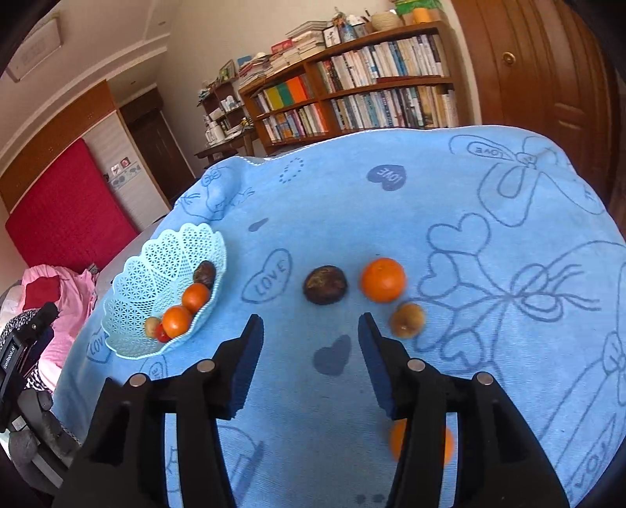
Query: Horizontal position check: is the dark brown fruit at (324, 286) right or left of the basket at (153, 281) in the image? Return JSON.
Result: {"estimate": "right"}
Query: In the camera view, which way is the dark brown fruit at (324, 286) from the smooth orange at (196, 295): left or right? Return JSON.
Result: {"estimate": "right"}
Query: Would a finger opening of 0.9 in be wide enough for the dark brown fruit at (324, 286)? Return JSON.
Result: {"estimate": false}
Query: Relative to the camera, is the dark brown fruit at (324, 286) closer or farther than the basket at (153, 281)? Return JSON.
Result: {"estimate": "closer"}
